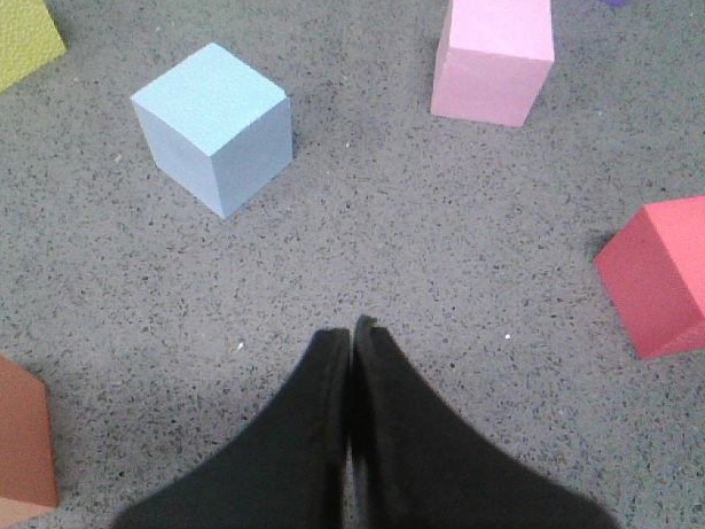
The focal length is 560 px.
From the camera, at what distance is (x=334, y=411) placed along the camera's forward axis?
0.09 m

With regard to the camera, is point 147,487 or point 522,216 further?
point 522,216

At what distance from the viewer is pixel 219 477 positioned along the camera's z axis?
0.07 m

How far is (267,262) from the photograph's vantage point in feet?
1.05

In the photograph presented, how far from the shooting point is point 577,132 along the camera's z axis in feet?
1.24

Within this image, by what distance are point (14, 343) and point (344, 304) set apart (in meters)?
0.17

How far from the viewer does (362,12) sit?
0.42m

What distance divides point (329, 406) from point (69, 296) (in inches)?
10.33

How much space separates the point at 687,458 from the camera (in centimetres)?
28.4

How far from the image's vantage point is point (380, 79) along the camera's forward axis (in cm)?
39.0

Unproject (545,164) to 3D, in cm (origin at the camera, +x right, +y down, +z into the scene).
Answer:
(12.5, -6.5, 36.3)

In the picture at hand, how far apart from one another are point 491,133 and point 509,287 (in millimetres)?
113

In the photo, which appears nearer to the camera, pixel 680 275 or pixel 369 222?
pixel 680 275

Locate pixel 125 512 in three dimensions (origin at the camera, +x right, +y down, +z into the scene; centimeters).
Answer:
(-2.3, 2.5, 5.8)

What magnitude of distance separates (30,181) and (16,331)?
0.10 m

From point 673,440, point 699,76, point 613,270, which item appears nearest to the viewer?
point 673,440

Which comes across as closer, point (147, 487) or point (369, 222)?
point (147, 487)

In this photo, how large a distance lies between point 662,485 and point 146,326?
0.27 meters

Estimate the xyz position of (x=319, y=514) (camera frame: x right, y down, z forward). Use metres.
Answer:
(-0.004, 0.028, 0.064)

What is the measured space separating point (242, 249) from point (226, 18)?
0.20 meters

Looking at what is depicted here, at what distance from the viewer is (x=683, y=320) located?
0.876ft

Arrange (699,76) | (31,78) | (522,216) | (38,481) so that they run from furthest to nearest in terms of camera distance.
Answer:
(699,76), (31,78), (522,216), (38,481)

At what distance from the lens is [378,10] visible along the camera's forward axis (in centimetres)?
42.4
